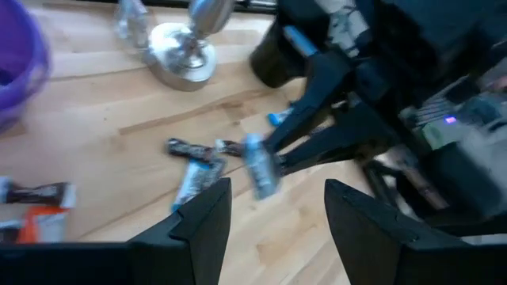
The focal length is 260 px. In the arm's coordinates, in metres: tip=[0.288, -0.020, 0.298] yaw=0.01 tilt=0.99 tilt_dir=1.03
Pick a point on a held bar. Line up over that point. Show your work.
Held bar: pixel (261, 171)
Where the gripper would land: (115, 241)
Offset right in the picture ~ -0.002 m
Offset up in the picture ~ 0.010 m
Picture right, in the arm's axes = (cos(yaw), sin(yaw)) = (cos(0.01), sin(0.01)) = (1.000, 0.010)
Picture up, in the arm's axes = (-sin(yaw), cos(yaw)) = (-0.010, 1.000)
Move = offset right * picture right + offset up * picture up = -0.002 * (1.000, 0.010) + 0.010 * (-0.010, 1.000) = (-0.002, 0.010) m
Goal = tip + move = (0.288, -0.020) + (-0.002, 0.010) = (0.286, -0.010) m
Length of the move = sqrt((-0.002)**2 + 0.010**2) = 0.010 m
Lined up already (within 0.02 m)? 0.010 < 0.02, so yes
